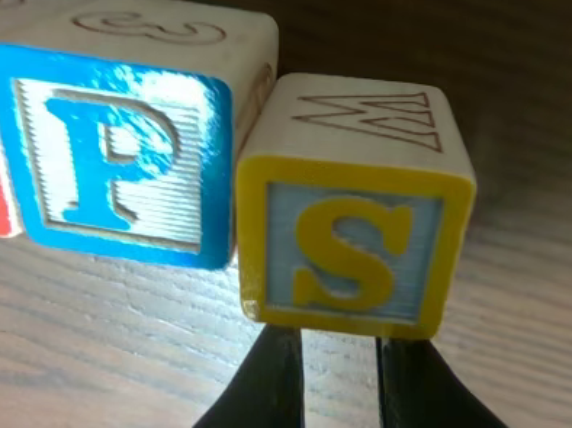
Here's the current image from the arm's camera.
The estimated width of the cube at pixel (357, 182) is 2.9 cm.
